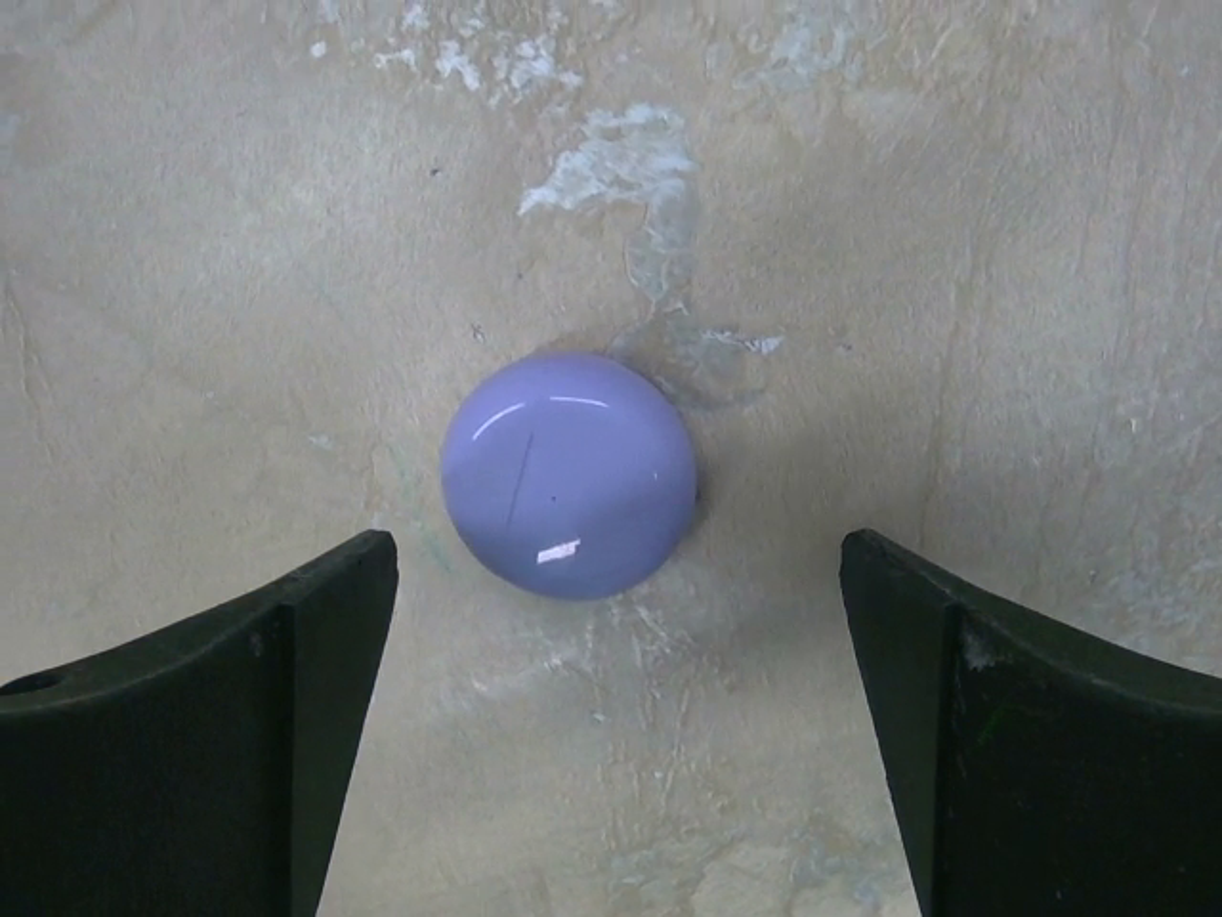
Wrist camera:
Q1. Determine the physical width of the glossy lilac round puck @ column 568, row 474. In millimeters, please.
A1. 48

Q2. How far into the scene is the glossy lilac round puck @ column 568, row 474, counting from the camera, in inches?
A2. 5.3

